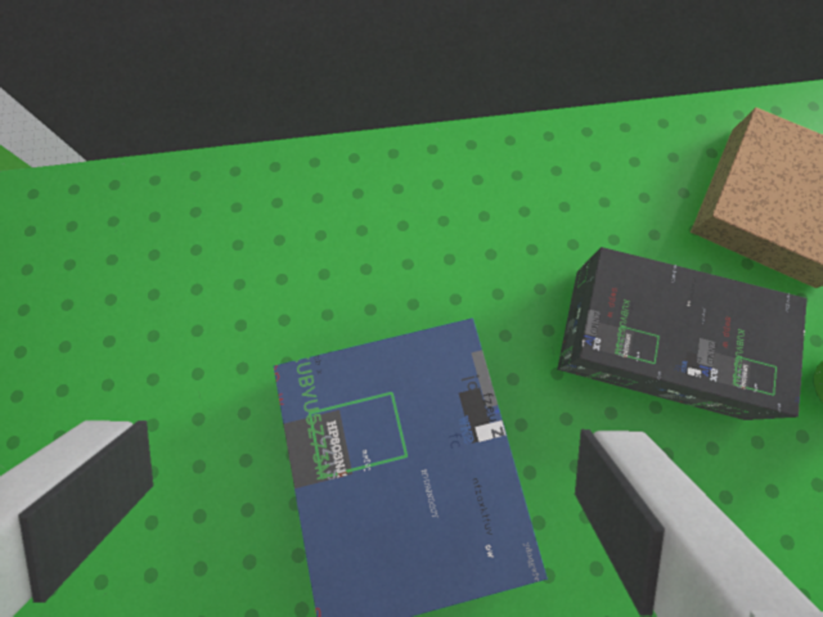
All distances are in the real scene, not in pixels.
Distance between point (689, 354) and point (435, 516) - 22.7 cm
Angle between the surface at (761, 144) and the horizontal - 0°
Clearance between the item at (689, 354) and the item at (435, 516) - 6.8 cm
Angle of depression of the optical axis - 75°
